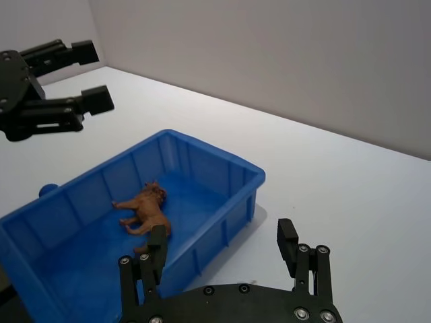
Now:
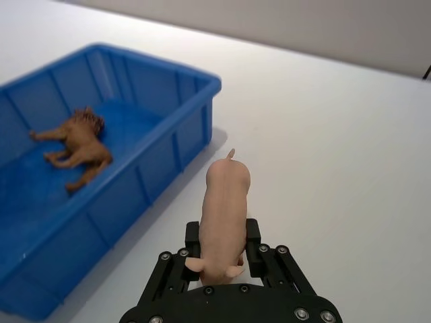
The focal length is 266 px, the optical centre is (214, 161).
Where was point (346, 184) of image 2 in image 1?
[376, 276]
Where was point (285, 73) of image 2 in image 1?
[325, 154]
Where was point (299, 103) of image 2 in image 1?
[335, 187]
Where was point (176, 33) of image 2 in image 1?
[229, 108]
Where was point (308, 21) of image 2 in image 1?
[348, 107]
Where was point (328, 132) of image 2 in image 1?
[362, 219]
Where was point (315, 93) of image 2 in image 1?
[352, 176]
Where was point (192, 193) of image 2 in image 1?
[235, 267]
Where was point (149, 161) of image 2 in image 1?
[204, 242]
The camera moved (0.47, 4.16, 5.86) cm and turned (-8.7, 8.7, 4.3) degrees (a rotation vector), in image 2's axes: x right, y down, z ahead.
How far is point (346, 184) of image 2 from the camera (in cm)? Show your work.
Same point in image 1: (376, 276)
Lens distortion: small
Corrected for the turn = (376, 276) rotated by (8.7, -8.7, -4.3) degrees = (325, 215)
Shift in y = 215 − 184 = 31 px
Pixels from centre = 215 − 161 = 54 px
Depth = (focal length × move down − pixels from centre × move ahead) ÷ shift = (266 × 4.16 − 54 × 5.86) ÷ 31 = (1106.56 − 316.44) ÷ 31 = 790.12 ÷ 31 = 25.5 cm
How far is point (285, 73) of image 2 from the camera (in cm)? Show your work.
Same point in image 1: (325, 154)
Lens distortion: small
Corrected for the turn = (325, 154) rotated by (8.7, -8.7, -4.3) degrees = (279, 108)
Shift in y = 108 − 73 = 35 px
Pixels from centre = 108 − 161 = -53 px
Depth = (focal length × move down − pixels from centre × move ahead) ÷ shift = (266 × 4.16 − (-53) × 5.86) ÷ 35 = (1106.56 − (-310.58)) ÷ 35 = 1417.14 ÷ 35 = 40.5 cm
